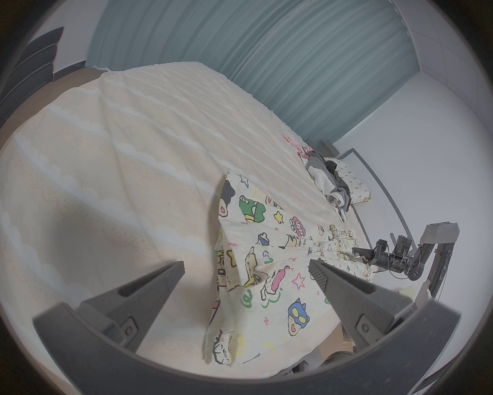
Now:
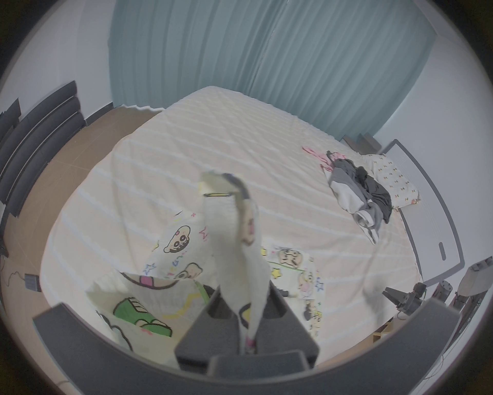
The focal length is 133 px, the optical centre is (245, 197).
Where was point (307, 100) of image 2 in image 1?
[282, 100]
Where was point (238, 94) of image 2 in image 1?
[224, 77]
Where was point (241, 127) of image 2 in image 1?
[235, 101]
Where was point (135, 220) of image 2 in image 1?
[131, 143]
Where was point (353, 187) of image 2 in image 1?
[327, 174]
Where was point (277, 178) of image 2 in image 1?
[273, 149]
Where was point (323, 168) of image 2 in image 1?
[300, 155]
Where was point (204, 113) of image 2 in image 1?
[199, 78]
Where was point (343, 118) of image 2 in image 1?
[310, 123]
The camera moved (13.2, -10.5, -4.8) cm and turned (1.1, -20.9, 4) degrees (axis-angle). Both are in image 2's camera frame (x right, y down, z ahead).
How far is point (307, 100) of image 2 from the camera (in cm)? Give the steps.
In image 1: (282, 100)
Lens distortion: too large to triangulate
Estimated depth ≈ 110.3 cm
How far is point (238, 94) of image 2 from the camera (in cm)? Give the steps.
In image 1: (224, 77)
Lens distortion: too large to triangulate
Estimated depth ≈ 90.2 cm
